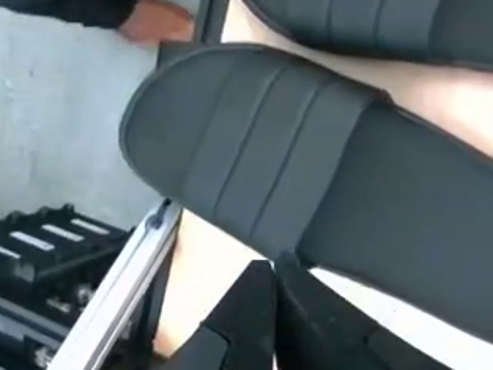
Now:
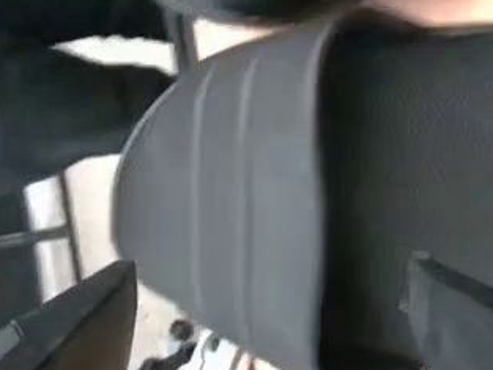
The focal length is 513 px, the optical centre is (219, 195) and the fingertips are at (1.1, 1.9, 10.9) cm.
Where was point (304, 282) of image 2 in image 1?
[304, 215]
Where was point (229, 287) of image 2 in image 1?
[249, 205]
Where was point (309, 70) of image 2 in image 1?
[357, 113]
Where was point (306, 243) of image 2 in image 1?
[315, 196]
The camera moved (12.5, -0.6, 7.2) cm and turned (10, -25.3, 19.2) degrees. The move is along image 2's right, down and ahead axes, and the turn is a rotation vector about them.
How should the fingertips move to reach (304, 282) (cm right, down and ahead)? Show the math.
In image 1: (304, 215)
Lens distortion: small
Corrected for the turn = (304, 215) rotated by (-10, 25.3, -19.2) degrees = (594, 239)
Disparity in x = 594 - 304 = 290 px
Pixels from centre = 594 - 219 = 375 px
Depth = (focal length · move right - pixels from centre · move ahead) / disparity = (513 · 12.5 - 375 · 7.2) / 290 = (6412.5 - 2700) / 290 = 3712.5 / 290 = 12.8 cm
Right of the camera = (x - centre x) · depth / focal length = (304 - 219) · 12.8 / 513 = 2.1 cm
Down from the camera = (y - centre y) · depth / focal length = (282 - 195) · 12.8 / 513 = 2.2 cm
From the fingertips = (right, down, depth) - fingertips = (2.1, 2.2, 12.8) - (1.1, 1.9, 10.9) = (1.0, 0.3, 1.9) cm
Is that point where the fingertips would close? no
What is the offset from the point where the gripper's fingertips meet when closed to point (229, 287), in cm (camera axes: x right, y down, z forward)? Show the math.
In image 1: (249, 205)
Lens distortion: small
Corrected for the turn = (249, 205) rotated by (-10, 25.3, -19.2) degrees = (517, 249)
Disparity in x = 517 - 229 = 288 px
Pixels from centre = 517 - 219 = 298 px
Depth = (focal length · move right - pixels from centre · move ahead) / disparity = (513 · 12.5 - 298 · 7.2) / 288 = (6412.5 - 2145.6) / 288 = 4266.9 / 288 = 14.8 cm
Right of the camera = (x - centre x) · depth / focal length = (229 - 219) · 14.8 / 513 = 0.3 cm
Down from the camera = (y - centre y) · depth / focal length = (287 - 195) · 14.8 / 513 = 2.7 cm
From the fingertips = (right, down, depth) - fingertips = (0.3, 2.7, 14.8) - (1.1, 1.9, 10.9) = (-0.8, 0.8, 3.9) cm
Is that point where the fingertips would close? no
